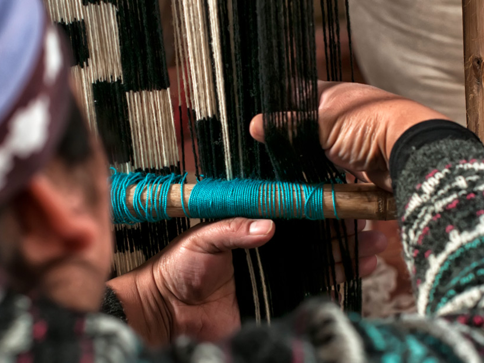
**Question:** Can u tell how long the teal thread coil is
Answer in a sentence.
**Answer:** I'd put the teal thread coil at 14 cm.

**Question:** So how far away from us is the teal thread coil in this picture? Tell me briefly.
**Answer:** Roughly 45 cm from the viewpoint.

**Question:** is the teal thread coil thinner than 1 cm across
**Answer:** no

